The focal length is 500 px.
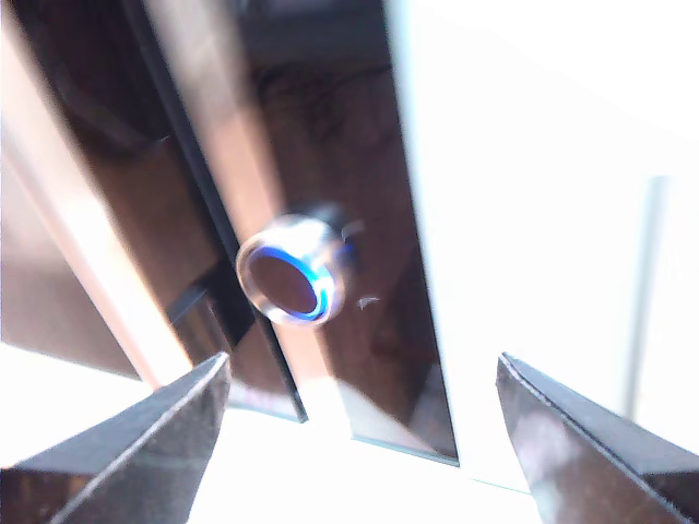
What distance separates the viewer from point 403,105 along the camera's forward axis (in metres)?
0.17

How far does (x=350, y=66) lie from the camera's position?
16.6 cm

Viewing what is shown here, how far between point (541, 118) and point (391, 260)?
8.4cm

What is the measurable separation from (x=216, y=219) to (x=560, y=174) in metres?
0.15

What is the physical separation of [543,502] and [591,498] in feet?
0.07

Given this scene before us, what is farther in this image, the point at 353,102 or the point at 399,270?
the point at 399,270

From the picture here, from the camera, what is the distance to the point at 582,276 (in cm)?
16.6

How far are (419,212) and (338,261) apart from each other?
0.149 feet

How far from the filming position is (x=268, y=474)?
13.01 inches

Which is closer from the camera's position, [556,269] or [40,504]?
[40,504]

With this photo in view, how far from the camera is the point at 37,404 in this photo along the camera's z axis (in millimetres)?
421

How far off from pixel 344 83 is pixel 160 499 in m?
0.14

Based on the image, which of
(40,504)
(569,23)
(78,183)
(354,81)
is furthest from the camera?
(78,183)

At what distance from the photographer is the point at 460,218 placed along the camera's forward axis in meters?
0.18

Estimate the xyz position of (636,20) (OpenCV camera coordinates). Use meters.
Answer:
(0.069, -0.060, 0.122)

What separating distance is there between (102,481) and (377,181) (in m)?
0.14

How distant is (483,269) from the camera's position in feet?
0.61

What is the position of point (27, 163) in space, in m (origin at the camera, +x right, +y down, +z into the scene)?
(-0.123, -0.037, 0.187)

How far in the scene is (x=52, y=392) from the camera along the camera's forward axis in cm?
42.7

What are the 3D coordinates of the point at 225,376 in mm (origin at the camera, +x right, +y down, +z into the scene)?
(-33, 29, 125)

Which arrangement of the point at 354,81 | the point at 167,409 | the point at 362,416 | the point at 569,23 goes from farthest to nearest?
1. the point at 362,416
2. the point at 354,81
3. the point at 569,23
4. the point at 167,409

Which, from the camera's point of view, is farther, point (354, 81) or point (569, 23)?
point (354, 81)

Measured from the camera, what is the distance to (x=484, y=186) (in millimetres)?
166
